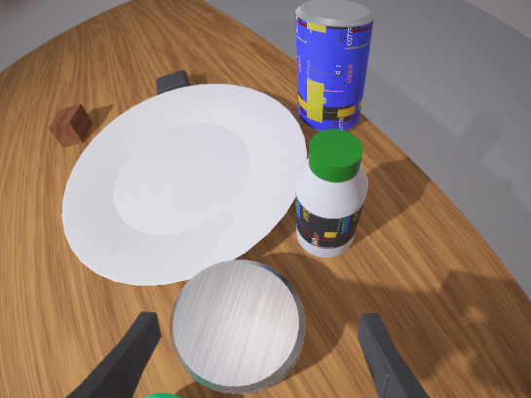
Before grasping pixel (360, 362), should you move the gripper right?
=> Yes
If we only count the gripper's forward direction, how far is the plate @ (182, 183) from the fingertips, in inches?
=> 6.4 inches
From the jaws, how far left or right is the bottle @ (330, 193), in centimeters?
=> 3.9 centimeters right
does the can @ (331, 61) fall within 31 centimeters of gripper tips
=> Yes
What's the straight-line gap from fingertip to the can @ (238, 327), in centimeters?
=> 4.9 centimeters
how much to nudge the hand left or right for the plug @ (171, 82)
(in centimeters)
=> 11.9 centimeters left
